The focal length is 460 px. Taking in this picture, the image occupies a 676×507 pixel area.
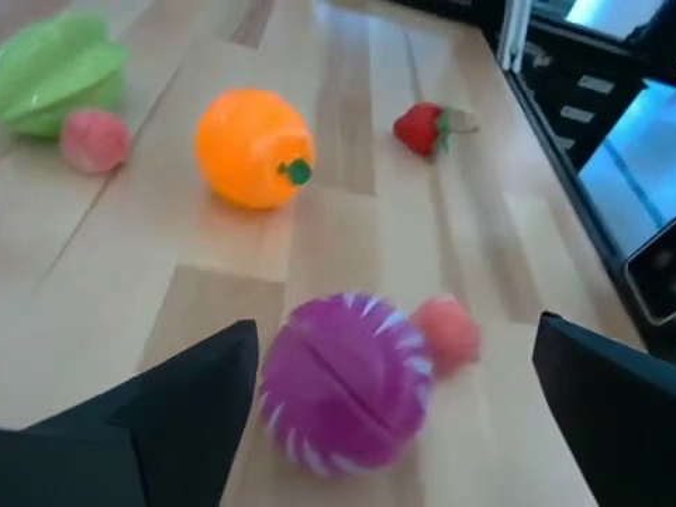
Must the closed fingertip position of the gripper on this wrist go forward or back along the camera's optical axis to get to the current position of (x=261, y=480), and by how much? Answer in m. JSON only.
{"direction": "forward", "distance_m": 0.034}

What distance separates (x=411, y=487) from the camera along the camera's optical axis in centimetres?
15.2

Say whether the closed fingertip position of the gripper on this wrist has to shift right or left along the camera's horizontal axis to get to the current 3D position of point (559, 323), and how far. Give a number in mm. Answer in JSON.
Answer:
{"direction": "right", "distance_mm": 36}

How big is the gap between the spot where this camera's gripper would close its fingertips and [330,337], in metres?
0.029

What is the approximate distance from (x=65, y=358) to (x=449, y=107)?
1.048ft

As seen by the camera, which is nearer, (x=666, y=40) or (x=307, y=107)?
(x=307, y=107)

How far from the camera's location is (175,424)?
0.226 feet

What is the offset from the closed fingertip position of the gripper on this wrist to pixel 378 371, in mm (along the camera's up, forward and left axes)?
(-13, 18, 2)

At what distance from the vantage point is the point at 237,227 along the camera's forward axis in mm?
217

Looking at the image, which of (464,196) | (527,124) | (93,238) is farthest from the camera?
(527,124)

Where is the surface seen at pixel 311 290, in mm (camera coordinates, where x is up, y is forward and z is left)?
(-16, 201, 11)

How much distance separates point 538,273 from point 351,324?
0.156 metres

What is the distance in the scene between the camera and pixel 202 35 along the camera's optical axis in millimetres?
346

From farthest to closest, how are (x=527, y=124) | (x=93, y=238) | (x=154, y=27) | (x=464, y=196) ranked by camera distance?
(x=527, y=124)
(x=154, y=27)
(x=464, y=196)
(x=93, y=238)

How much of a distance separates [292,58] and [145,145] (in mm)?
163

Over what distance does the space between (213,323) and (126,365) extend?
0.034 meters

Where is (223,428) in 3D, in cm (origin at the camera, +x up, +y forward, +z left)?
(-3.3, 8.6, 2.2)

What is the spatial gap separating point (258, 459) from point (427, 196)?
0.179m

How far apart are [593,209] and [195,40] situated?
1.019ft

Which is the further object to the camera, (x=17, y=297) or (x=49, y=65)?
(x=49, y=65)

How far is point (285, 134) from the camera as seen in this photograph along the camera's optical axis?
201mm

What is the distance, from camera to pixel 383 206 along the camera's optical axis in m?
0.255

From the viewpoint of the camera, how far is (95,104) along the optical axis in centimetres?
22.7

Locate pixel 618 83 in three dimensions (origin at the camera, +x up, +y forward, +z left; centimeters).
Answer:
(21.7, 57.0, -35.9)

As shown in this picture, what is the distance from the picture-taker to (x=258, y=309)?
0.616 ft

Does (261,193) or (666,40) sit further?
(666,40)

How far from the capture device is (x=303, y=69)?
347 mm
